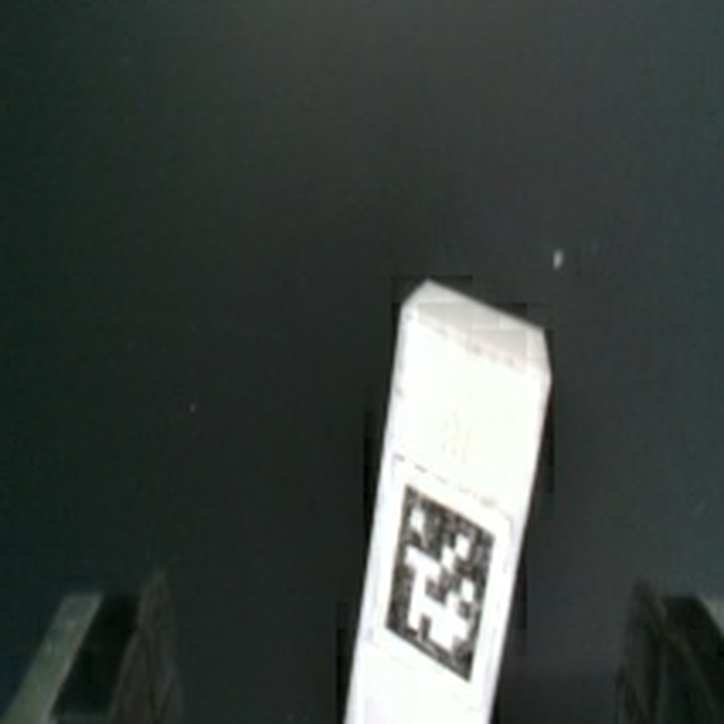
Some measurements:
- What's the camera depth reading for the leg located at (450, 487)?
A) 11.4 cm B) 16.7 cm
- A) 11.4 cm
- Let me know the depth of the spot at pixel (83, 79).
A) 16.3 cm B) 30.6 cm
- A) 16.3 cm
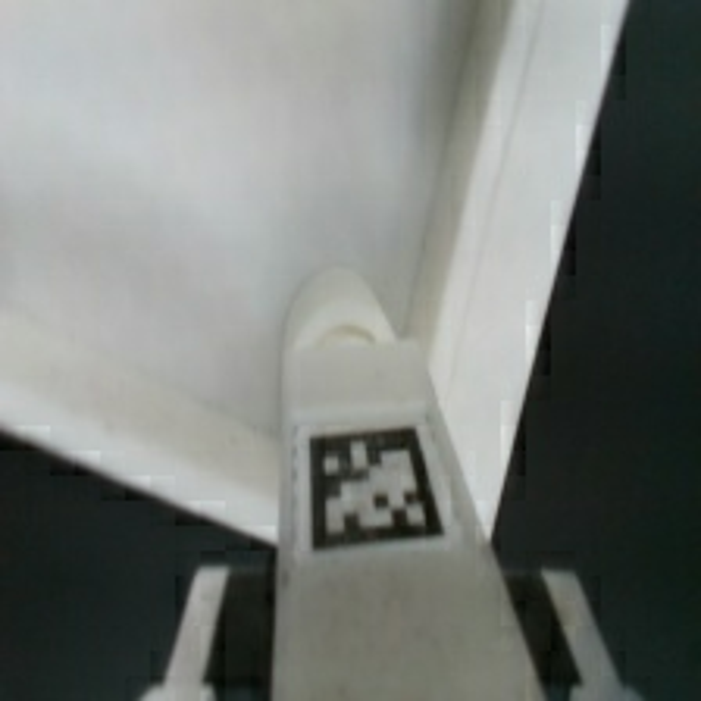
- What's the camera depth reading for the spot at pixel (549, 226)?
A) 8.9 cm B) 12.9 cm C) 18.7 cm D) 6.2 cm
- B) 12.9 cm
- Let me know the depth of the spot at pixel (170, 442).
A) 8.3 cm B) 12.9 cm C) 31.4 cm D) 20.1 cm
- B) 12.9 cm
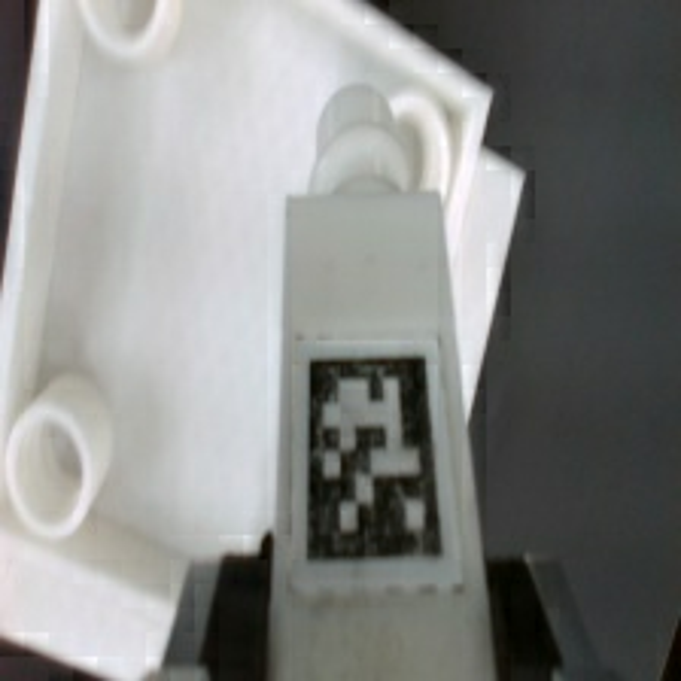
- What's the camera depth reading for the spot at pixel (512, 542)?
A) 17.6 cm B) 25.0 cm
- B) 25.0 cm
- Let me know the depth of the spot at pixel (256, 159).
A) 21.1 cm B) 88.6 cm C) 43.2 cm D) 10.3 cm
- A) 21.1 cm
